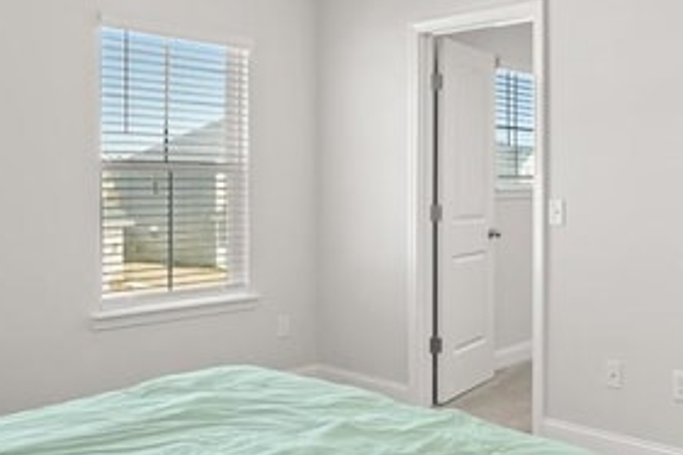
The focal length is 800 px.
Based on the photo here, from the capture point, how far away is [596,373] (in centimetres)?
354

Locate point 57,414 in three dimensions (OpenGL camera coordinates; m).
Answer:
(-0.75, -0.49, -2.24)

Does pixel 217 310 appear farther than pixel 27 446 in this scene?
Yes

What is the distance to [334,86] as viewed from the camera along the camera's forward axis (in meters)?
4.66

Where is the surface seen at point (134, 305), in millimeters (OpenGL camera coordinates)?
(-995, -368, -4017)

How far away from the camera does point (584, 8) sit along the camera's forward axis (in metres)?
3.48

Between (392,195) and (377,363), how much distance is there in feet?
3.10

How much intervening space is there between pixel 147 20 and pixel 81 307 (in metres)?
1.40

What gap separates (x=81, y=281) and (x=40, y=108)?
31.7 inches

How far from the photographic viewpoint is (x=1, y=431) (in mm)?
2113

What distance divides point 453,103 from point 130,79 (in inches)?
67.9

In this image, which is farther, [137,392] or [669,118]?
[669,118]

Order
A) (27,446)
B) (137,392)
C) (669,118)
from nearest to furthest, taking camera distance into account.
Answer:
(27,446) < (137,392) < (669,118)

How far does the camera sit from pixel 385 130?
4.39 meters

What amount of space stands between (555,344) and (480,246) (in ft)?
3.68

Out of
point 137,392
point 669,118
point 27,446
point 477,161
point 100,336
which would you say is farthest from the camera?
point 477,161

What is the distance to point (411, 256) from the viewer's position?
430cm

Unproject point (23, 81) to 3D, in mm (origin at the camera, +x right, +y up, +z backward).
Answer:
(-1378, 645, -3551)

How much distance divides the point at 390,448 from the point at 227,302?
2.55 m

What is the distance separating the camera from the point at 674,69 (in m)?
3.19

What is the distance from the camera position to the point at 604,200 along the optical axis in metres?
3.46

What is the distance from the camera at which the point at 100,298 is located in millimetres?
3875

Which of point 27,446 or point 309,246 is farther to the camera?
point 309,246
